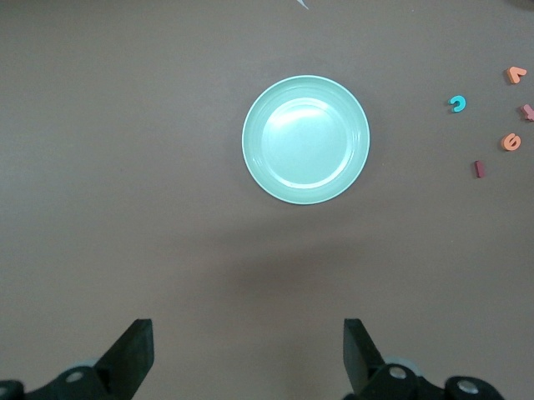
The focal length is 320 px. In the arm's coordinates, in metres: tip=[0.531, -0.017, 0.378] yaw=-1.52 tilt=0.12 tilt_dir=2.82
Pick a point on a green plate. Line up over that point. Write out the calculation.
Green plate: pixel (305, 139)
Going straight down, the gripper lands at: (273, 196)
Error right in the image ≈ 0.054 m
Error up in the image ≈ 0.092 m
Image right, in the arm's axes = (cos(yaw), sin(yaw)) = (cos(-1.52), sin(-1.52)) = (0.051, -0.999)
Image up, in the arm's axes = (-sin(yaw), cos(yaw)) = (0.999, 0.051)
Move = error right × image right + error up × image up = 0.054 × (0.051, -0.999) + 0.092 × (0.999, 0.051) = (0.095, -0.049) m
Goal = tip + move = (0.531, -0.017) + (0.095, -0.049) = (0.626, -0.066) m
Length of the move = √(0.095² + (-0.049)²) = 0.107 m
Lined up to begin with (within 0.02 m)? 0.107 ≥ 0.02, so no
